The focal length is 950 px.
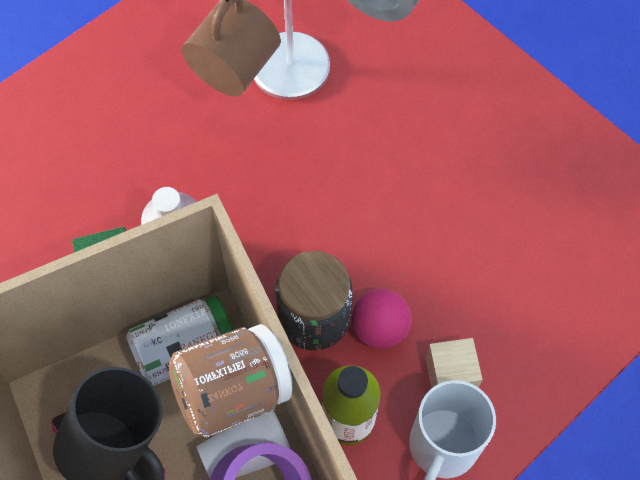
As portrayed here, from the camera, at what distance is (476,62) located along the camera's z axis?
1308 mm

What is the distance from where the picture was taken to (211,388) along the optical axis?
0.862m

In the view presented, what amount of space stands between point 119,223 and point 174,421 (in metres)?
0.268

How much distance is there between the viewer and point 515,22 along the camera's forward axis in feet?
7.449

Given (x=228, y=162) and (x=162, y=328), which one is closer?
(x=162, y=328)

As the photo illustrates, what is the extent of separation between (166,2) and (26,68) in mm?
215

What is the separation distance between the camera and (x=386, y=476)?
42.09 inches

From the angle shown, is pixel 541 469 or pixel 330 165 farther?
pixel 541 469

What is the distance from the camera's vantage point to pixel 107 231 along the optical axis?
1.152 meters

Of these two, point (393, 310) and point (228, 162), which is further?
point (228, 162)

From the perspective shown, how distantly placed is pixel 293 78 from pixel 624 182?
1.487ft

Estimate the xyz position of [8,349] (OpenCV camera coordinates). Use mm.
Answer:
(-338, 119, 1036)

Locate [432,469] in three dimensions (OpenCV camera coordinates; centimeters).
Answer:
(11.5, 23.5, 97.7)

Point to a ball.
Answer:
(381, 318)

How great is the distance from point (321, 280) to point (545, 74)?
1.569 feet

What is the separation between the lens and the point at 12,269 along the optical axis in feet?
3.855

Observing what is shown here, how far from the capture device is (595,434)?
6.074ft

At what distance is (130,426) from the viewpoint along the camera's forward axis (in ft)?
3.330
